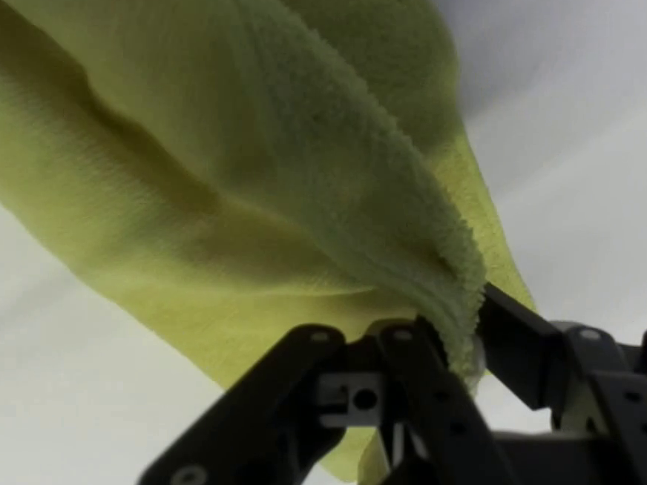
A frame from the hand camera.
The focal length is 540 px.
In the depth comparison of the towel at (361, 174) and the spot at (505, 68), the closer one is the towel at (361, 174).
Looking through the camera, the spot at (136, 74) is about 15.4 cm away.
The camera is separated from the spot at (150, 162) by 16.8 cm.
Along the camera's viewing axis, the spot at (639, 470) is 7.4 cm out.
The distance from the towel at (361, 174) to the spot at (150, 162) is 6.6 cm.
